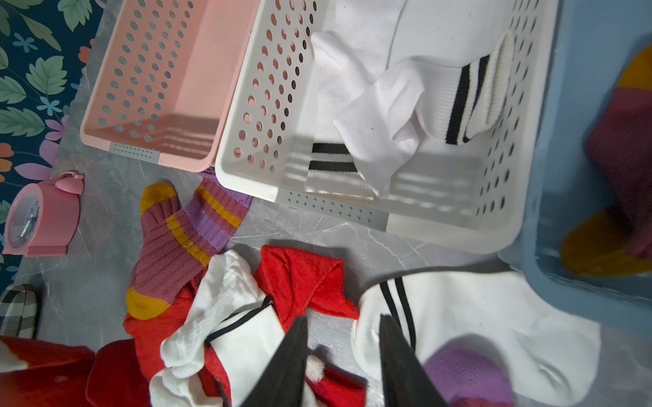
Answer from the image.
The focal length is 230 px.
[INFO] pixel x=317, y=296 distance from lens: 0.208 meters
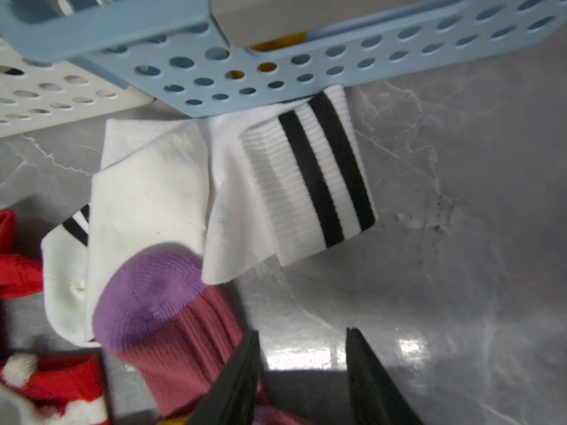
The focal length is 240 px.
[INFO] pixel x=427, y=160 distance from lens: 0.126 meters
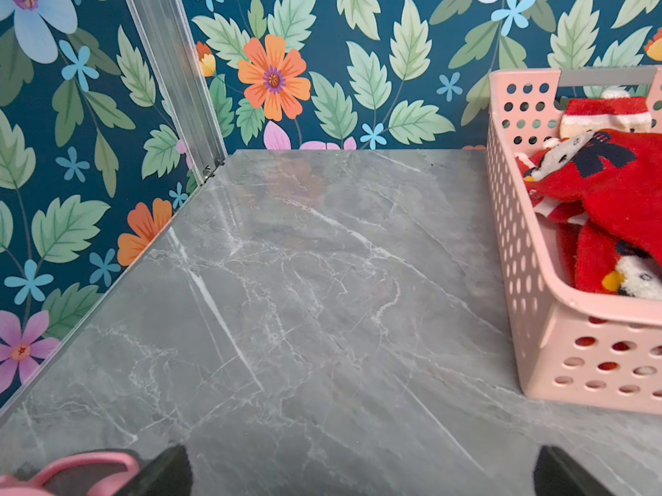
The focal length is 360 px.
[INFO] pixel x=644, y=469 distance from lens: 0.149 meters
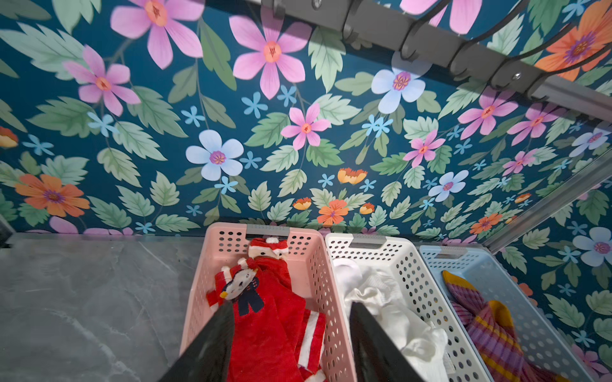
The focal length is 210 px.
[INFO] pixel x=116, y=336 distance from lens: 0.299 meters
